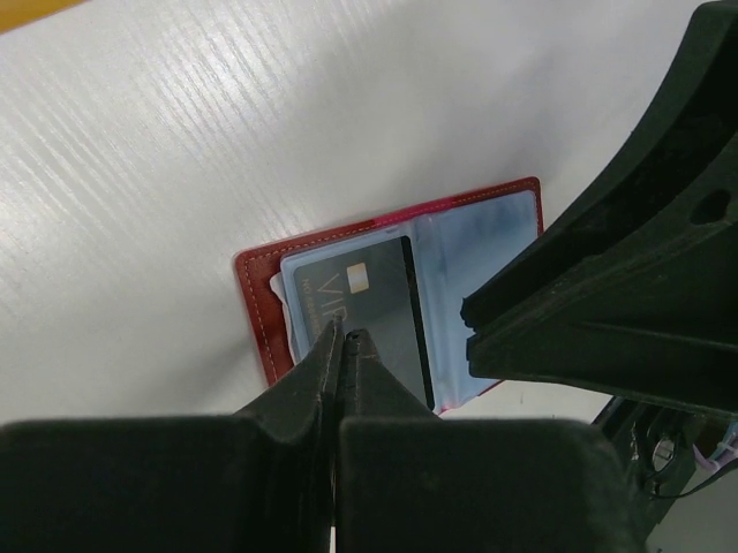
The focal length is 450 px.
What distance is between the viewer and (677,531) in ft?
1.33

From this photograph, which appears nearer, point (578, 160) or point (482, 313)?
point (482, 313)

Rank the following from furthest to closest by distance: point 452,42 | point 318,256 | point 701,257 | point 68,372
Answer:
point 452,42 → point 318,256 → point 68,372 → point 701,257

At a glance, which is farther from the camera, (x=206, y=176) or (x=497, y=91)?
(x=497, y=91)

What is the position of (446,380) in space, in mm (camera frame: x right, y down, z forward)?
(36, 48, 220)

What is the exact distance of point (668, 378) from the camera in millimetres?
137

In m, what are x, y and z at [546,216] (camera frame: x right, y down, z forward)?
(0.095, -0.036, 0.247)

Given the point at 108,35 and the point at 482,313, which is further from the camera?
the point at 482,313

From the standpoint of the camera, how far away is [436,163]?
0.20m

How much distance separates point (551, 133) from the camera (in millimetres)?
239

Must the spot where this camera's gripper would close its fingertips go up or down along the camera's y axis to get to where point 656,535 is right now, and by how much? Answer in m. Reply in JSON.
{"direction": "down", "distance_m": 0.199}

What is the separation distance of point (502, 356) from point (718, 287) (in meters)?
0.06

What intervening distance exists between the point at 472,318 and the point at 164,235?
11.3 cm

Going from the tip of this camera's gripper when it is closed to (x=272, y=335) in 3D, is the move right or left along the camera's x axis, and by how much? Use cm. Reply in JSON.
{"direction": "left", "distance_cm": 3.2}

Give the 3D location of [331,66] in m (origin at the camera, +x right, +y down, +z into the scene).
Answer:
(-0.015, -0.082, 0.171)

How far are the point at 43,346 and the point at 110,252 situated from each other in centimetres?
3.4

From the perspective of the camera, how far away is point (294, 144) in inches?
6.62

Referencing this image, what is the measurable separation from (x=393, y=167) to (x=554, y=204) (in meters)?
0.11

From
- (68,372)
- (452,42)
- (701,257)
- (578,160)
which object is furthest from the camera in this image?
(578,160)

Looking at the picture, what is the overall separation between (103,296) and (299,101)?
3.76 inches

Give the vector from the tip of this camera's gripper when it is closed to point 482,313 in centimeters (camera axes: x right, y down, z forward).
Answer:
(4.7, -0.7, 1.8)

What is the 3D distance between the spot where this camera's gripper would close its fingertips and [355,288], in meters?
0.04

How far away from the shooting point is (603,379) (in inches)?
5.56

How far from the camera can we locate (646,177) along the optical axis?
0.447 feet

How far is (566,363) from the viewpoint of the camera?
0.14m

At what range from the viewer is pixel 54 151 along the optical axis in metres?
0.13

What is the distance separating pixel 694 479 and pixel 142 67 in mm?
511
